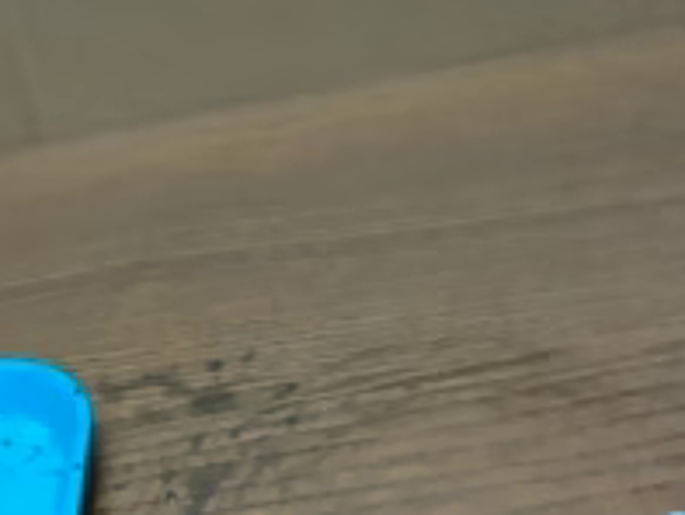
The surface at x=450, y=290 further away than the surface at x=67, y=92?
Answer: no
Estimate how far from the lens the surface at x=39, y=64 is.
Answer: Roughly 59.4 cm.
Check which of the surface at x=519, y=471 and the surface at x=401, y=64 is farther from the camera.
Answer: The surface at x=401, y=64 is farther.
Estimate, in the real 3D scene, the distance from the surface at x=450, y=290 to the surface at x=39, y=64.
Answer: Close to 27.8 cm.
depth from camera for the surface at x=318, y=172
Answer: 53.5 cm.
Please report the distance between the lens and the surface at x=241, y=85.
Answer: 60.5 cm from the camera.
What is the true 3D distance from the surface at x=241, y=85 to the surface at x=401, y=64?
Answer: Around 8.4 cm.
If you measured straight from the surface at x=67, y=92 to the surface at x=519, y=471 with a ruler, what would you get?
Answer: roughly 35.1 cm
